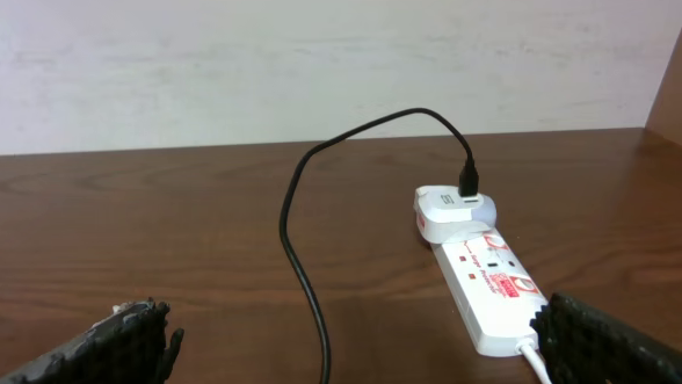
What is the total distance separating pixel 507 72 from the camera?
587mm

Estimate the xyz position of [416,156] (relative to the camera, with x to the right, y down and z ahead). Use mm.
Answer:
(112, -53, 554)

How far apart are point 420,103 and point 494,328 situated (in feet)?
1.368

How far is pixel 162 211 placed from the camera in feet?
1.484

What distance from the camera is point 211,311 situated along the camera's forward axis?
1.036 feet

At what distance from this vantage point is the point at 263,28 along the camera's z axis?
0.537 metres

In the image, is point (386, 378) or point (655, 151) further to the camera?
point (655, 151)

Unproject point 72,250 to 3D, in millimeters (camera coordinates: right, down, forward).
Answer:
(-283, 61, 396)

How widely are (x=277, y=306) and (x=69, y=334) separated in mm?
168

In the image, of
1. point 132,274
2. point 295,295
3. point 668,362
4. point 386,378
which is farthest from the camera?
point 132,274

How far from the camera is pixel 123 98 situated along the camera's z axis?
1.880 feet

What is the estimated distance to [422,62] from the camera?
572 mm

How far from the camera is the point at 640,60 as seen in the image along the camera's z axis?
1.935 ft

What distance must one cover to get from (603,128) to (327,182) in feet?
1.655

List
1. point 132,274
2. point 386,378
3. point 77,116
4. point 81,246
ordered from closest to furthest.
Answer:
point 386,378, point 132,274, point 81,246, point 77,116

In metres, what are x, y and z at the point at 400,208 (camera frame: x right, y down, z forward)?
(0.070, 0.019, 0.437)

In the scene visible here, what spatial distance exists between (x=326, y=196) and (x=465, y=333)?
0.774 feet

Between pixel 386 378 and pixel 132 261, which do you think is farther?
pixel 132 261

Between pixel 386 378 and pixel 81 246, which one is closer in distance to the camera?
pixel 386 378

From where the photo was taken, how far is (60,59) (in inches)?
21.35

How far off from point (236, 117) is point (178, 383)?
423 mm

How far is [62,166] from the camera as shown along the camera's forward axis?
1.885 feet

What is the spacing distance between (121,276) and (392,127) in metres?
0.436
